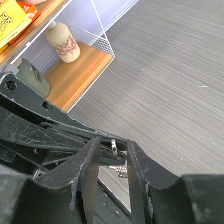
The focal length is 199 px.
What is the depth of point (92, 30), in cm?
76.6
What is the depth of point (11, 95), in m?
0.155
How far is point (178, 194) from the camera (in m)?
0.042
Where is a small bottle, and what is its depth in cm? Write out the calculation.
Position in the image: (62, 45)
Edges: (53, 48), (73, 36)
Size in the image = √((73 − 53)² + (48 − 36)²) = 23 px
Actual size ≈ 7.4 cm
Distance = focal length × actual size ÷ size in the image = 199 × 7.4 ÷ 23 = 64.0 cm
